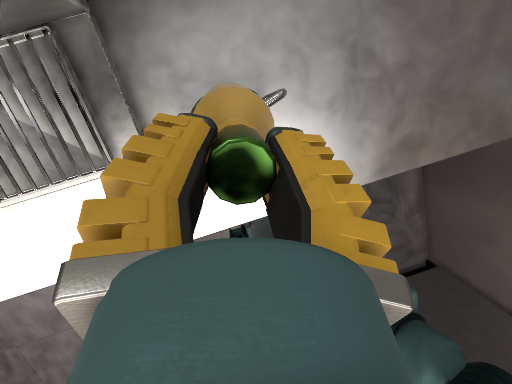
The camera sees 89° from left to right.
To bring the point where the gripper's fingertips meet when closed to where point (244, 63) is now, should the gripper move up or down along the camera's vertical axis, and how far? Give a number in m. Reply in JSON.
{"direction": "up", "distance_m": 0.201}

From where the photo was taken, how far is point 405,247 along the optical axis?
175.1 centimetres

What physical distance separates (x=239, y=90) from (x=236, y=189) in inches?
3.34

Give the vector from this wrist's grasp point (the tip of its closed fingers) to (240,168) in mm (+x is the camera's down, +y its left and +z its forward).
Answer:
(3, -2, -17)

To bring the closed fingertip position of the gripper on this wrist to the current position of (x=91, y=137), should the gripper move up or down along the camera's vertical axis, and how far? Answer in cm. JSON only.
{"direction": "up", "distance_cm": 7.1}

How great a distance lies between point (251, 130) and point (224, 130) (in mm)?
12

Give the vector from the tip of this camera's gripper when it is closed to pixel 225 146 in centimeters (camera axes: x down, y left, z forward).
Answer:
(-0.5, 0.4, -2.1)

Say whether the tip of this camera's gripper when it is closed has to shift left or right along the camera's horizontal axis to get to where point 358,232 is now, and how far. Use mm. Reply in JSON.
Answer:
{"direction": "right", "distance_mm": 38}

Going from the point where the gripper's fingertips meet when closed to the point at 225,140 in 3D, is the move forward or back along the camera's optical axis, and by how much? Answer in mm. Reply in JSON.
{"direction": "back", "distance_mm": 21}

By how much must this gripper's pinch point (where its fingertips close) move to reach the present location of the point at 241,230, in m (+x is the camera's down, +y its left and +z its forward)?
(0.179, 0.055, 1.016)

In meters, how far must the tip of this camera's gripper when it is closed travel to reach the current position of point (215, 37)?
0.385

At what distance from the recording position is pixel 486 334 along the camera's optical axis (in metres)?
1.235

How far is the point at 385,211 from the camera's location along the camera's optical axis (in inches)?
64.91

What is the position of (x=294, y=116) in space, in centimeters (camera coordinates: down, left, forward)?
(-13.6, -6.9, 47.0)

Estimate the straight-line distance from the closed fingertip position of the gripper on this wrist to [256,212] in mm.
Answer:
400

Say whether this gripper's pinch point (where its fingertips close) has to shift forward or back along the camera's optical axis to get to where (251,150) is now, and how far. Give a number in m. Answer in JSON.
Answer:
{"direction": "back", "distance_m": 0.019}

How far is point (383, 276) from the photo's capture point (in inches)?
2.58

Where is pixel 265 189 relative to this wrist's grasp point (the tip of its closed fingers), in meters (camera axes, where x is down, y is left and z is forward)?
(0.011, -0.012, -0.012)

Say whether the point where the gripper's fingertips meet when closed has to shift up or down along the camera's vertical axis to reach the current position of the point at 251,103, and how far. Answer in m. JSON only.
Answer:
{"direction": "up", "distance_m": 0.041}

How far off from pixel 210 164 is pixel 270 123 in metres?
0.080
